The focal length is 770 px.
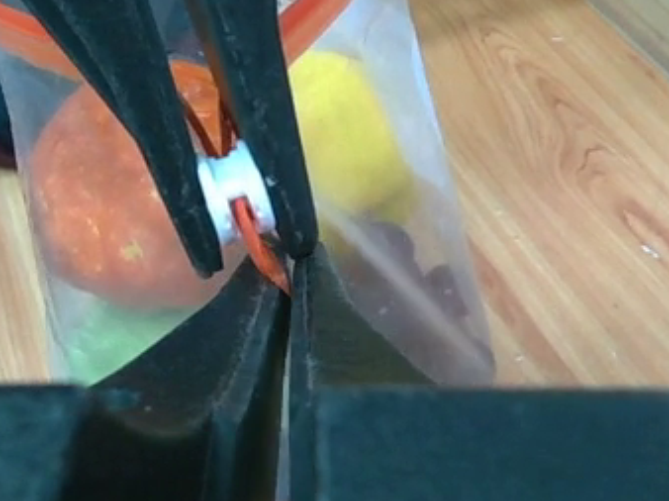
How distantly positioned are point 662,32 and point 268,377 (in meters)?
0.451

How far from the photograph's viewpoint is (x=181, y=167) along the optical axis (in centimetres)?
11.7

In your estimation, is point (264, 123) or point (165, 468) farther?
point (264, 123)

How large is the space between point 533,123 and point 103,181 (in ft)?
1.040

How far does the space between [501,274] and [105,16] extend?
32.5 cm

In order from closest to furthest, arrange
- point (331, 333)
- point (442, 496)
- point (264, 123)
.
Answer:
point (442, 496)
point (331, 333)
point (264, 123)

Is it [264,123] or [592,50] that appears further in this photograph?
[592,50]

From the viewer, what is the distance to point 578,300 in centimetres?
39.4

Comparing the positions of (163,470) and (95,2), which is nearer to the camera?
(163,470)

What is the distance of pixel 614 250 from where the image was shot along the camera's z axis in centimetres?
40.9

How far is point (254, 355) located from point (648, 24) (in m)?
0.457

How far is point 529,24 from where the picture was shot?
1.650 ft

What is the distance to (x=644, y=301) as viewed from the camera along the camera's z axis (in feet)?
1.289

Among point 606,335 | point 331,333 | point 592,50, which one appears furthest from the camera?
point 592,50

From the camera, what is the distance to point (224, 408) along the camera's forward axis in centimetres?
7.2

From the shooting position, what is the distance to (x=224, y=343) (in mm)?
94

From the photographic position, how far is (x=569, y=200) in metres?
0.426

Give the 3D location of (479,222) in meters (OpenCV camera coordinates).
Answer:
(0.078, -0.016, 0.419)

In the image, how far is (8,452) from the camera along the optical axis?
33mm

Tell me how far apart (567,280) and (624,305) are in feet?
0.098

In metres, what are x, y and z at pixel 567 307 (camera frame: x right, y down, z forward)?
(0.116, 0.028, 0.392)

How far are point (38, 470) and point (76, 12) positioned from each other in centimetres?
8.2

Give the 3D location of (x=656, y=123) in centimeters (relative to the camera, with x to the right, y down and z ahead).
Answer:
(19.2, -7.6, 45.6)
